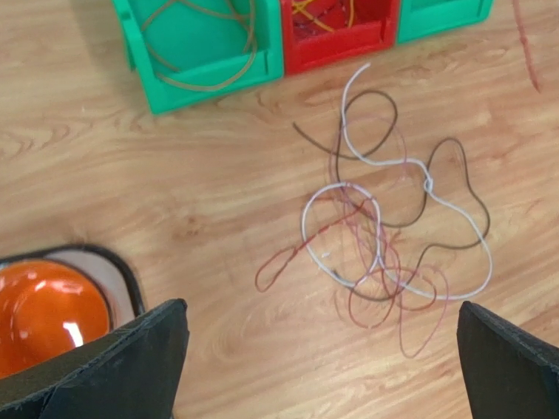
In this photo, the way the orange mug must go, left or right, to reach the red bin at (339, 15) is right.
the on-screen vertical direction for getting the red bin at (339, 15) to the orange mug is down
